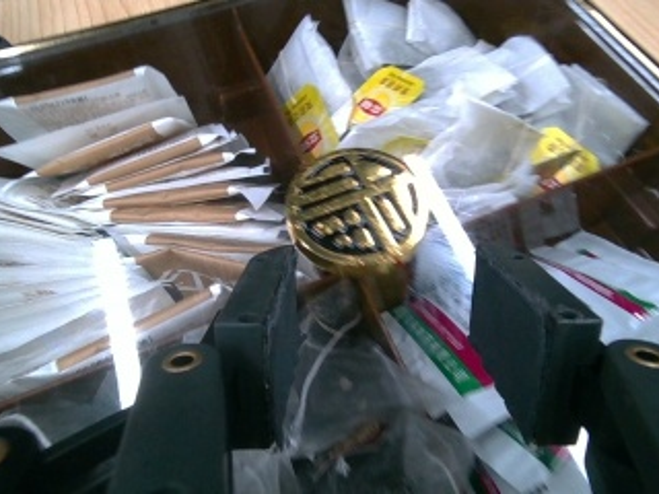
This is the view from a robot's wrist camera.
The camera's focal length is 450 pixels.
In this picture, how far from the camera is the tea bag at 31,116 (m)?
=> 0.166 meters
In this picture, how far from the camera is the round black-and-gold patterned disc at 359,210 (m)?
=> 0.122 meters
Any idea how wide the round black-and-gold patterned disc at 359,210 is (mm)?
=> 36 millimeters
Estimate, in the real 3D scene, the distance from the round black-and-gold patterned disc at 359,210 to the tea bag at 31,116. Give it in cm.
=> 13.5 centimeters
